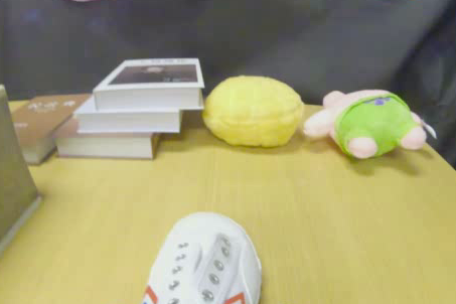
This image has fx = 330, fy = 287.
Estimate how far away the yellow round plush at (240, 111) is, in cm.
54.5
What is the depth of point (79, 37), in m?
0.894
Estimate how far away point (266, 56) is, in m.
0.846
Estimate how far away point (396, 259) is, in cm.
32.8
